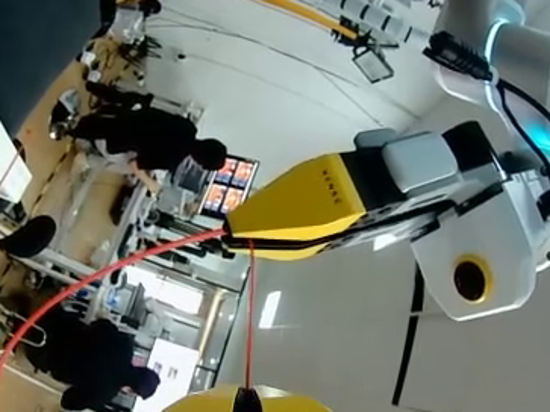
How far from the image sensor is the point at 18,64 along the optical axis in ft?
1.366

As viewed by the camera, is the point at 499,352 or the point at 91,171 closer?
the point at 499,352

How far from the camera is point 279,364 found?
358.4cm

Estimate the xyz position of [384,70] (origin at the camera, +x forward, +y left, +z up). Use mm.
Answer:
(1569, -600, 752)

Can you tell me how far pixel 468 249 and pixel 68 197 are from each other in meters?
2.806

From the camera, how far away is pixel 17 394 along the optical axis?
1.776 m

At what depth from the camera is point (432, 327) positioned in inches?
65.13

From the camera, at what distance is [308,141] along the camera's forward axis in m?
3.487

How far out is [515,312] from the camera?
113.7 centimetres

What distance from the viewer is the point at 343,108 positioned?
290.1 cm

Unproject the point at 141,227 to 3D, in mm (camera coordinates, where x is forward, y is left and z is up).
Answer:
(2029, 900, -134)

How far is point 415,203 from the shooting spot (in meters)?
0.133

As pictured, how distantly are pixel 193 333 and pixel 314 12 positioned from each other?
5746mm

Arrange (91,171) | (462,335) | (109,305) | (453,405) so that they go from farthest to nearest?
(91,171) → (109,305) → (462,335) → (453,405)

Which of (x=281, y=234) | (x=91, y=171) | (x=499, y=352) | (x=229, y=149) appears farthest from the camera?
(x=229, y=149)

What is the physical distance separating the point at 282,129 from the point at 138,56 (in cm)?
166.6

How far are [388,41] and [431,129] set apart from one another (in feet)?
3.660

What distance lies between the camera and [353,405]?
6.437ft

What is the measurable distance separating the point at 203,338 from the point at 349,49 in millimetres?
5475

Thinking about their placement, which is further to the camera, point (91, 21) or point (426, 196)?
point (91, 21)

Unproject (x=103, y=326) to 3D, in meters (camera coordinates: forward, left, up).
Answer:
(1.365, 0.866, -0.593)

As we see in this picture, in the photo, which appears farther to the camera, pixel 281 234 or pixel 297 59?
pixel 297 59

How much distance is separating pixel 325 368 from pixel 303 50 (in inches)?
108.30
